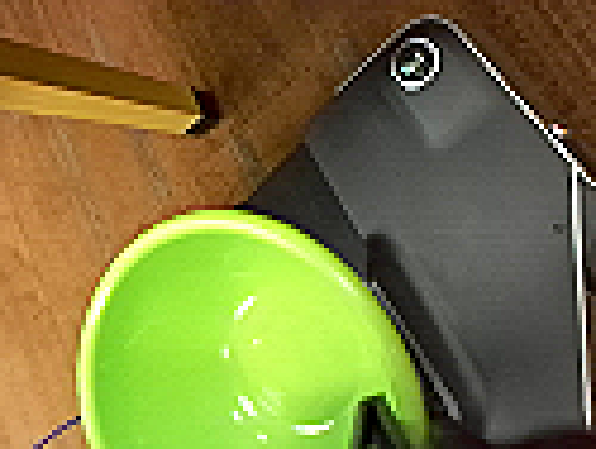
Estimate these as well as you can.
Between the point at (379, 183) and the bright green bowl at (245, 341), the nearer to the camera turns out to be the bright green bowl at (245, 341).
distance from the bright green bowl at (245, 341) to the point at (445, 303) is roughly 329 millimetres
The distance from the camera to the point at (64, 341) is 1516 millimetres.
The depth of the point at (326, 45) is 832 millimetres.
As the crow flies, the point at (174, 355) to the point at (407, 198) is 364 millimetres.
